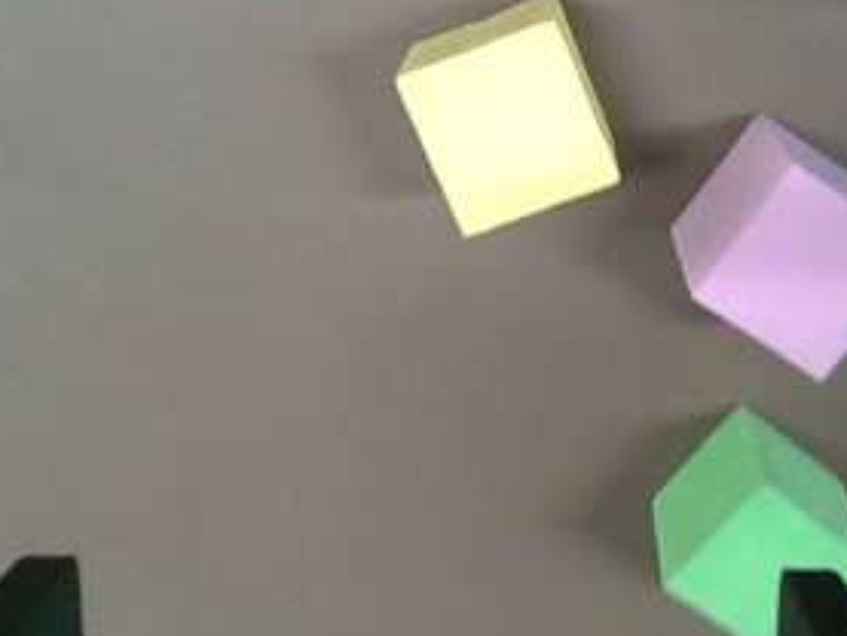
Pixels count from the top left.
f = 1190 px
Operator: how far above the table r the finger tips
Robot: around 31.9 cm
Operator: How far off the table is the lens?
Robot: around 45.6 cm
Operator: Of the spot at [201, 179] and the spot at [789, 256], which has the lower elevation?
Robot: the spot at [201, 179]
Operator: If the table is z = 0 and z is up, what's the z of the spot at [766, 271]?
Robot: around 6.4 cm
